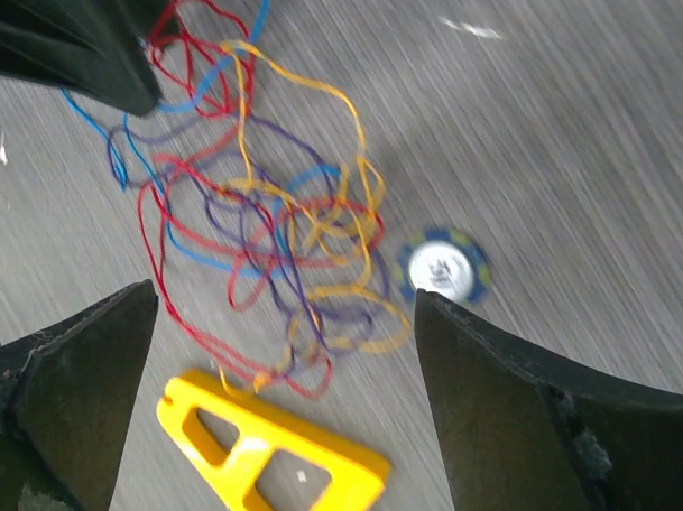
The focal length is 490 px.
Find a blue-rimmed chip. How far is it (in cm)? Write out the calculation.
Location: (442, 261)
Endpoints: (396, 264), (488, 267)
Span in the image = sqrt((488 - 396)**2 + (267 - 264)**2) = 92 px
Physical span ~ 3.9 cm
Depth = focal length * physical span / span in the image = 490 * 3.9 / 92 = 20.8 cm
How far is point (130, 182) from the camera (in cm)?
27.9
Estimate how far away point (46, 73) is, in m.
0.177
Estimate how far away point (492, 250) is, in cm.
20.7
